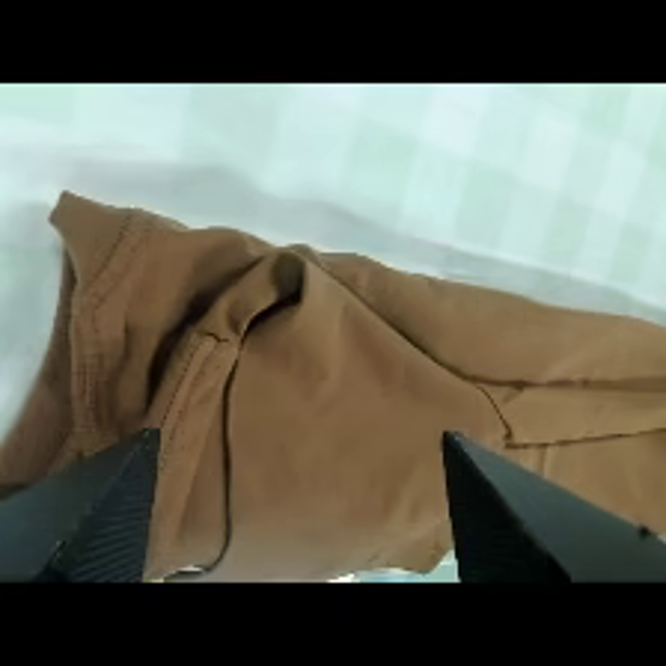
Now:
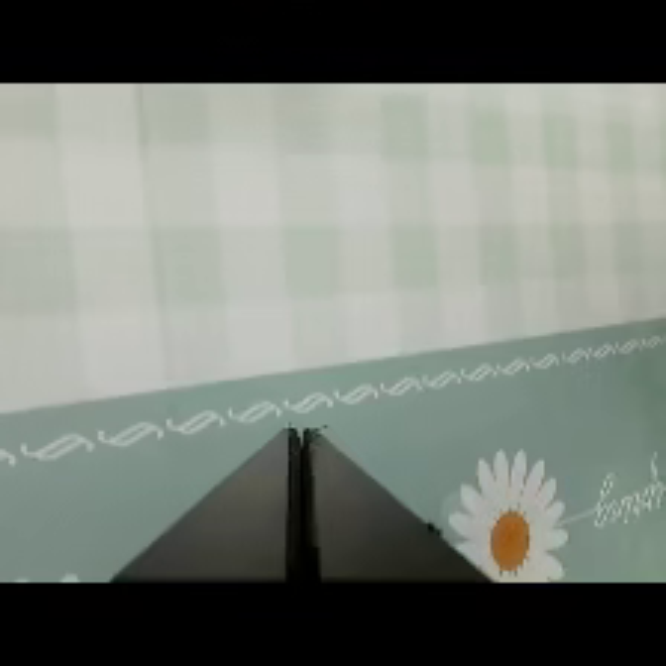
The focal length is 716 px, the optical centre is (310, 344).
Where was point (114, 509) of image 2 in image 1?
out of view
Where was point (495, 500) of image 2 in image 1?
out of view
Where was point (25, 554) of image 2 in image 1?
out of view
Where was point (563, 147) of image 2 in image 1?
out of view
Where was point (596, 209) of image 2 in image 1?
out of view
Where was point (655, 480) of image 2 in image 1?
out of view
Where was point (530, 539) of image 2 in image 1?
out of view
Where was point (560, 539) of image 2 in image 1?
out of view
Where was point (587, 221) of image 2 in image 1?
out of view
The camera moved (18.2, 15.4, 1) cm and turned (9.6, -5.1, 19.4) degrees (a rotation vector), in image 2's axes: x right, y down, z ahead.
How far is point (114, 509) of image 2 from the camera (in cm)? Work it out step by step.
Same point in image 1: out of view, so can't triangulate
Depth: about 33.4 cm
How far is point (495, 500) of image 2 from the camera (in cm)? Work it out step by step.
Same point in image 1: out of view, so can't triangulate
Depth: about 47.4 cm
